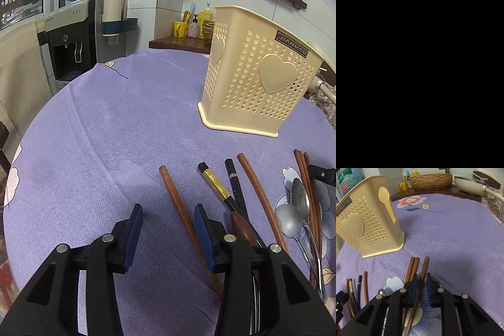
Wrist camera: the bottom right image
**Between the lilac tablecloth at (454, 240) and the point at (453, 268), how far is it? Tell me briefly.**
Best guess: 64mm.

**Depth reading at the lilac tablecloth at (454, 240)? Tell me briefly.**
Maybe 156mm.

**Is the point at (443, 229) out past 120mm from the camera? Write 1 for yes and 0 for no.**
1

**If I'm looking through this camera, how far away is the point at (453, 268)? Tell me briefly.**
Its depth is about 124mm.

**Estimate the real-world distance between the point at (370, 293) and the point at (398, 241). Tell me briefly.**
Just about 128mm.

